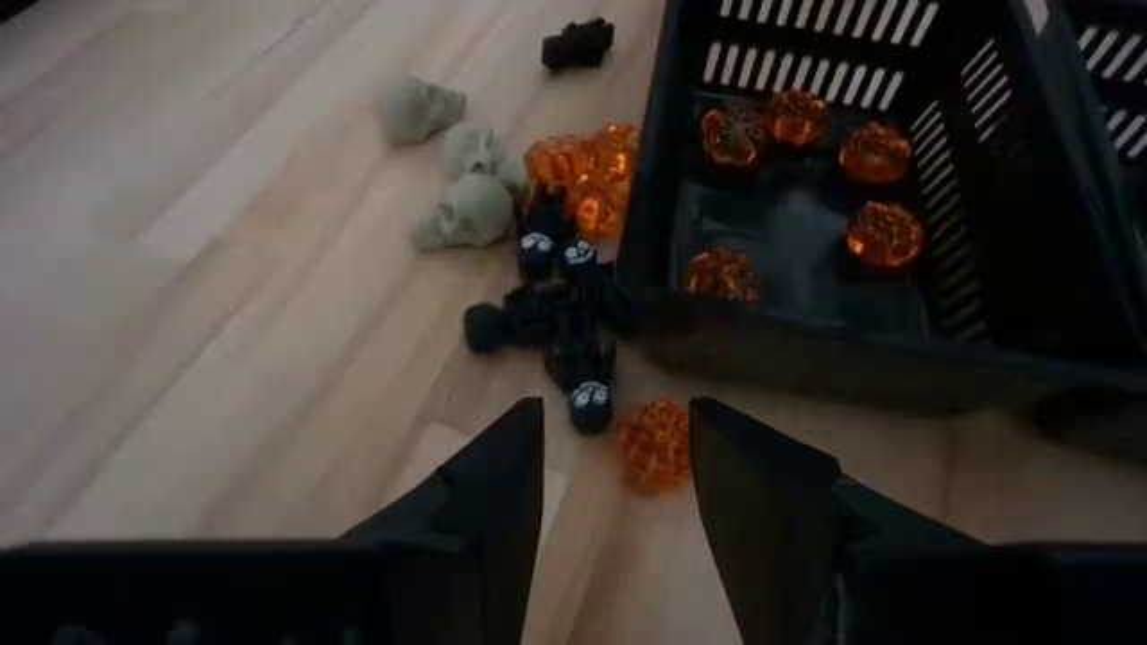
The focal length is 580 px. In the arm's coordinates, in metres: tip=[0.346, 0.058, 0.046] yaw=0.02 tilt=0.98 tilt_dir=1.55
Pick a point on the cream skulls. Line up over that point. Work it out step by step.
Cream skulls: at (456, 189)
Going straight down, the gripper lands at: (608, 514)
Offset right in the picture ≈ -0.047 m
Offset up in the picture ≈ 0.094 m
Picture right, in the arm's axes = (cos(yaw), sin(yaw)) = (cos(0.02), sin(0.02)) = (1.000, 0.020)
Picture up, in the arm's axes = (-sin(yaw), cos(yaw)) = (-0.020, 1.000)
Move = offset right × picture right + offset up × picture up = -0.047 × (1.000, 0.020) + 0.094 × (-0.020, 1.000) = (-0.049, 0.093) m
Target = tip + move = (0.346, 0.058) + (-0.049, 0.093) = (0.297, 0.151) m
Distance to move = √((-0.049)² + 0.093²) = 0.105 m
Lined up to begin with (within 0.02 m)? 0.105 ≥ 0.02, so no
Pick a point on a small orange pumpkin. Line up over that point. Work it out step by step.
Small orange pumpkin: at (655, 445)
Going straight down, the gripper lands at: (608, 514)
Offset right in the picture ≈ 0.012 m
Offset up in the picture ≈ 0.016 m
Picture right, in the arm's axes = (cos(yaw), sin(yaw)) = (cos(0.02), sin(0.02)) = (1.000, 0.020)
Picture up, in the arm's axes = (-sin(yaw), cos(yaw)) = (-0.020, 1.000)
Move = offset right × picture right + offset up × picture up = 0.012 × (1.000, 0.020) + 0.016 × (-0.020, 1.000) = (0.012, 0.016) m
Target = tip + move = (0.346, 0.058) + (0.012, 0.016) = (0.358, 0.074) m
Distance to move = √(0.012² + 0.016²) = 0.02000 m
Lined up to begin with (within 0.02 m)? 0.02000 ≥ 0.02, so no
